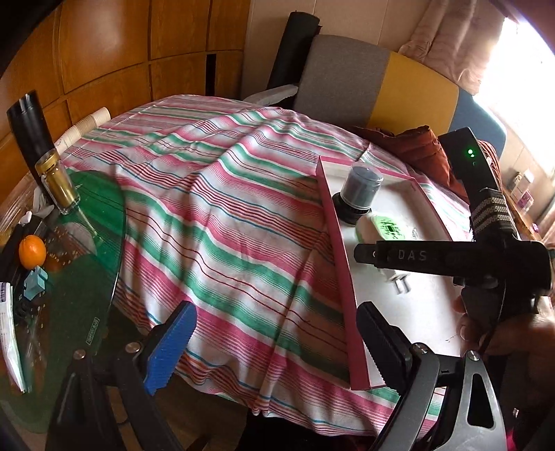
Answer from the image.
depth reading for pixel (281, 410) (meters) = 0.139
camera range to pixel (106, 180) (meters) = 0.261
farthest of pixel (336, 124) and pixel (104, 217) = pixel (336, 124)
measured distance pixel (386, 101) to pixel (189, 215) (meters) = 0.994
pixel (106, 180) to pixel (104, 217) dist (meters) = 0.096
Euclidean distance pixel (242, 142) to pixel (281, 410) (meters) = 0.378
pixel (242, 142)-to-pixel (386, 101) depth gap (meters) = 0.384
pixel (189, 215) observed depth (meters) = 0.227
